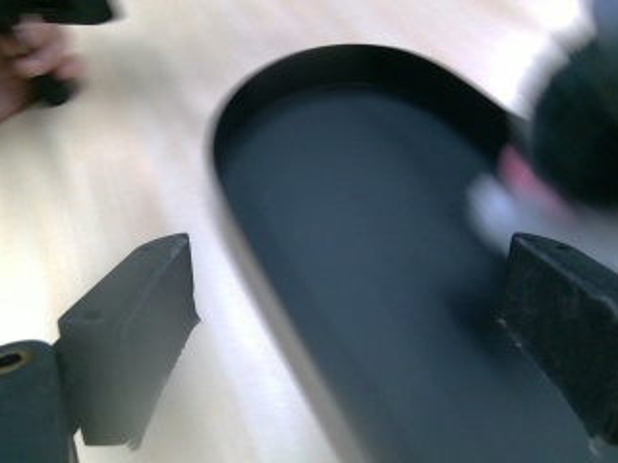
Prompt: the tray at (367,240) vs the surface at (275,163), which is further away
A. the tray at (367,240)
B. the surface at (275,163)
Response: B

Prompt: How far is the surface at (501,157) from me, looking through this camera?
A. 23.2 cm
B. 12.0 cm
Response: A

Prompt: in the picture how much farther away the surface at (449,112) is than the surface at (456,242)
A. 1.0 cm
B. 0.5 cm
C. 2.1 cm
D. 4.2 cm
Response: D

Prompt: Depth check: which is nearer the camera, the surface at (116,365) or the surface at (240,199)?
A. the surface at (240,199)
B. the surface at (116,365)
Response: B

